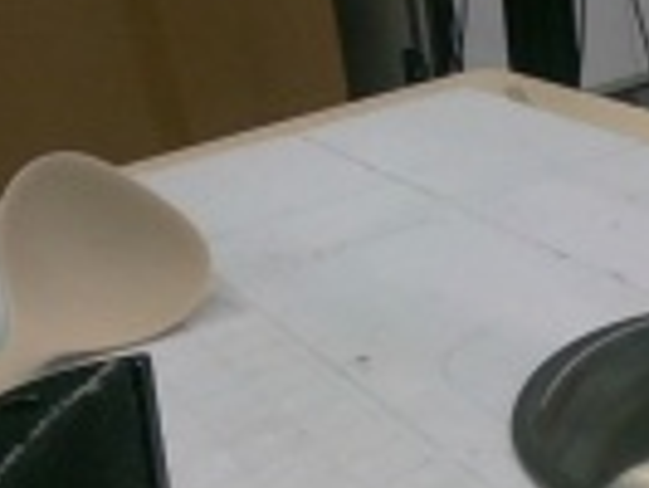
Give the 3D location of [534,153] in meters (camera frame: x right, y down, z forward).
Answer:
(0.121, -0.052, 0.607)

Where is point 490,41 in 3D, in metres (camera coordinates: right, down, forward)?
(0.307, -0.369, 1.958)

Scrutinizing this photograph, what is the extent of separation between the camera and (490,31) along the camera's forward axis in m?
1.948

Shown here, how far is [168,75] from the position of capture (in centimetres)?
200.7

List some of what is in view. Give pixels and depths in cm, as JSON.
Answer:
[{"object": "spoon", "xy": [95, 261], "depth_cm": 47.6}]

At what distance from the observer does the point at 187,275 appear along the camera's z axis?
482 millimetres

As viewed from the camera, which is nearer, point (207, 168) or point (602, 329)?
point (602, 329)

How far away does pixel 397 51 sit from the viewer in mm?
2405

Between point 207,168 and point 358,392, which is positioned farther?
point 207,168

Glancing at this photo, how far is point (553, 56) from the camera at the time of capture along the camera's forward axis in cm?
146.6

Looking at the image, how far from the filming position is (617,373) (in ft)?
1.170

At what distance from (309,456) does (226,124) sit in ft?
5.693

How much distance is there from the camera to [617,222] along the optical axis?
499mm

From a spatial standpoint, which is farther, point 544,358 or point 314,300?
point 314,300

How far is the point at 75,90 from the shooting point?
195.8 cm

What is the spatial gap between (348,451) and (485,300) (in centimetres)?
11.5

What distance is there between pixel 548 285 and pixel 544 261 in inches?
0.95

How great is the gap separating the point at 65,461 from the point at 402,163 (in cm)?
56.1
